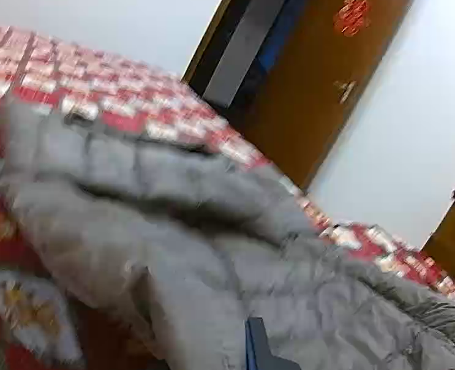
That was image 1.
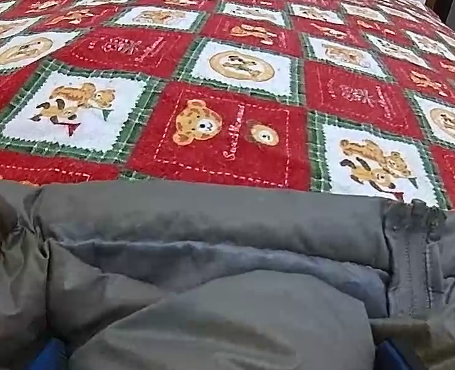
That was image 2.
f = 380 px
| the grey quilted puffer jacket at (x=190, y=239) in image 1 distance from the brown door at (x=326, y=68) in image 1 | 2.6 m |
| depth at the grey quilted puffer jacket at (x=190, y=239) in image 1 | 0.4 m |
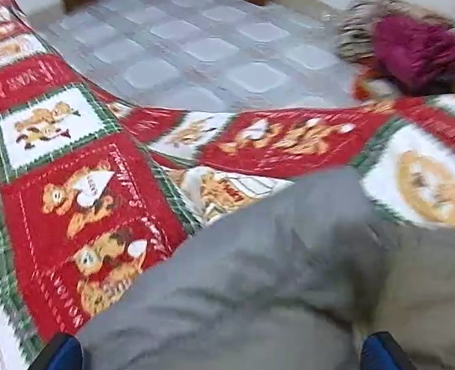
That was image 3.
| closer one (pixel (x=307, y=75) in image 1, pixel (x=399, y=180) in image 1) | Pixel (x=399, y=180) in image 1 |
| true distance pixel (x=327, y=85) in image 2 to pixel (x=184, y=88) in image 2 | 0.1 m |
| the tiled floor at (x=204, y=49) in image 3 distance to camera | 1.5 m |
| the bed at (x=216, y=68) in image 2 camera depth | 0.3 m |
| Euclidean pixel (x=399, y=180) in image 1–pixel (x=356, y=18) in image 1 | 1.3 m |
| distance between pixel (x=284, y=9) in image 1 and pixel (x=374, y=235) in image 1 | 4.1 m |
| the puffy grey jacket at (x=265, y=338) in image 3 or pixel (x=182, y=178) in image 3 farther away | Pixel (x=182, y=178) in image 3 |
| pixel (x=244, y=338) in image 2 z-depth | 0.1 m |
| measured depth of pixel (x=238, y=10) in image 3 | 1.8 m |
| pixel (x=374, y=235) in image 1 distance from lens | 0.8 m |
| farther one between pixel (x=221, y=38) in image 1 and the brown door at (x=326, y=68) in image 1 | Pixel (x=221, y=38) in image 1 |
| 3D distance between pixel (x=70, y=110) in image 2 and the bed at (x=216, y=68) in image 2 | 0.1 m |
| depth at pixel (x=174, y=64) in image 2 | 0.3 m |
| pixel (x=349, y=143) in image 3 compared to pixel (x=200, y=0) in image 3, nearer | Pixel (x=349, y=143) in image 3 |
